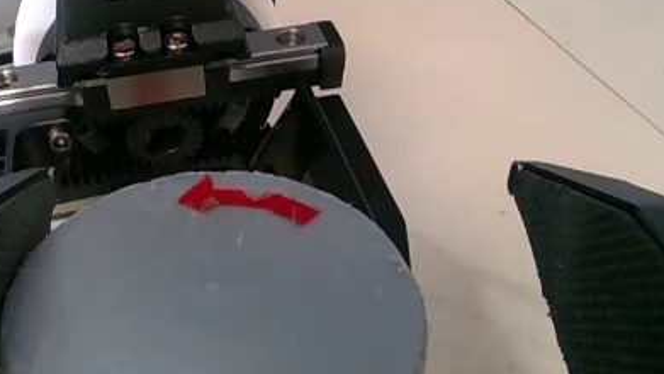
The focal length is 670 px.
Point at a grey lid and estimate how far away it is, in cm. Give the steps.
Position in the image: (214, 371)
Edges: (0, 360), (423, 360)
Size in pixels = 423 - 0 = 423 px
Physical size: about 4.7 cm
Depth = focal length * physical size / size in pixels = 670 * 4.7 / 423 = 7.4 cm
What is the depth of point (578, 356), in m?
0.08
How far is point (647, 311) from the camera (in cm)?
7.0
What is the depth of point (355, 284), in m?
0.08
